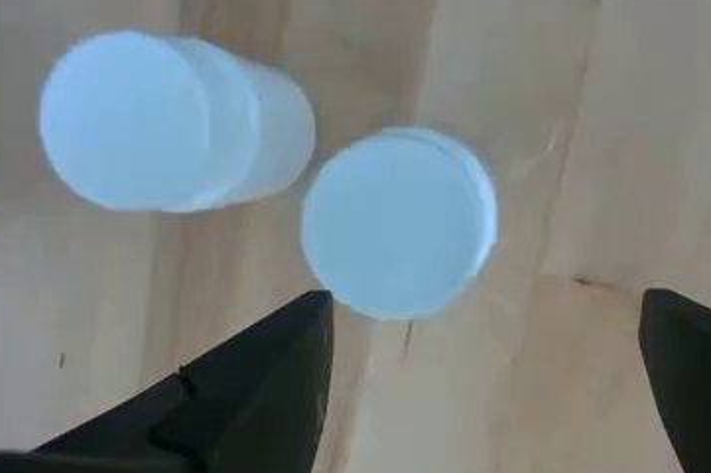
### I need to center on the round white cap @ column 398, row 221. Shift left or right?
From what I can see, left.

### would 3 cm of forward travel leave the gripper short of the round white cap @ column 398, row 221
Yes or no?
No.

